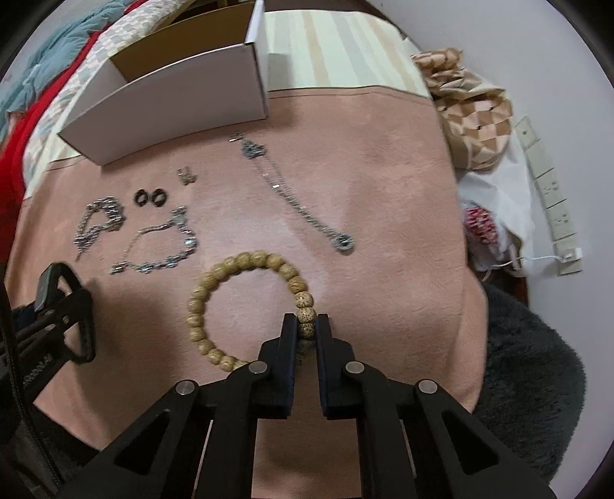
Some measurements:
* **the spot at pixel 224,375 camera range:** 12.2 cm
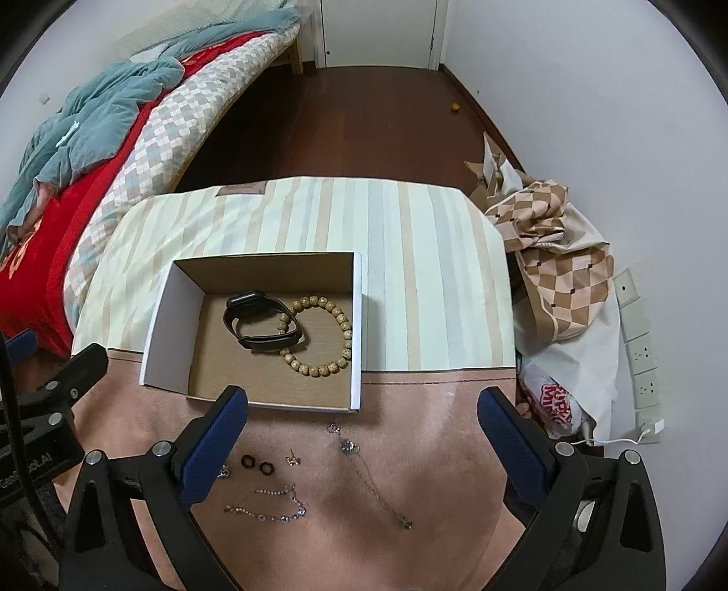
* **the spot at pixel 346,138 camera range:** 108.4 cm
